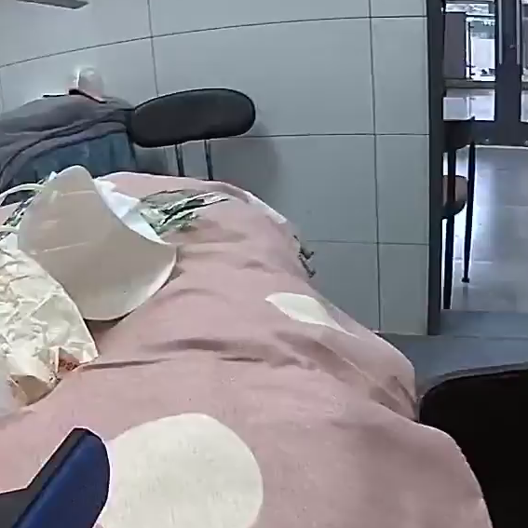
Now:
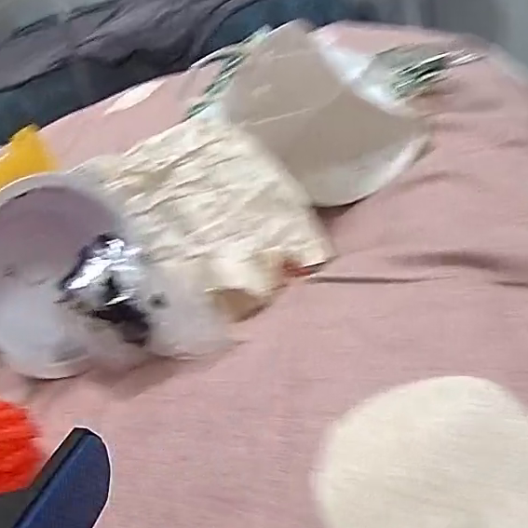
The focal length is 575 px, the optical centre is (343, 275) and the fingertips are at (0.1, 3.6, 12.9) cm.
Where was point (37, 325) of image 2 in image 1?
out of view
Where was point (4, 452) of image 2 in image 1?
out of view
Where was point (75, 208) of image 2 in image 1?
out of view
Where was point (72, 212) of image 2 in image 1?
out of view
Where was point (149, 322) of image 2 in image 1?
out of view
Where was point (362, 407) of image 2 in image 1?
[117, 439]
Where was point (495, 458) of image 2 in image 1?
[214, 466]
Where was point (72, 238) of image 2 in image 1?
out of view
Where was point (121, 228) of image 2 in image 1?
out of view
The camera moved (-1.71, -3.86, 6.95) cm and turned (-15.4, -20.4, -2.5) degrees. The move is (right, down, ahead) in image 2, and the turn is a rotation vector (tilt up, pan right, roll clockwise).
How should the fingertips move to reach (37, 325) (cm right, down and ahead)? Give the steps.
Match in image 1: out of view, so can't triangulate
Depth by eye ≈ 23.5 cm
Right of the camera ≈ -13.9 cm
Down from the camera ≈ 2.3 cm
From the fingertips = (right, down, depth) - fingertips = (-13.9, 2.3, 23.5) - (0.1, 3.6, 12.9) = (-14.0, -1.3, 10.6) cm
Between the fingers? no
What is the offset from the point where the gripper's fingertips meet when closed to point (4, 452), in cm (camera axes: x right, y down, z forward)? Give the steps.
Match in image 1: out of view, so can't triangulate
Depth by eye ≈ 15.5 cm
Right of the camera ≈ -10.9 cm
Down from the camera ≈ 5.7 cm
From the fingertips = (right, down, depth) - fingertips = (-10.9, 5.7, 15.5) - (0.1, 3.6, 12.9) = (-11.0, 2.1, 2.6) cm
Between the fingers? no
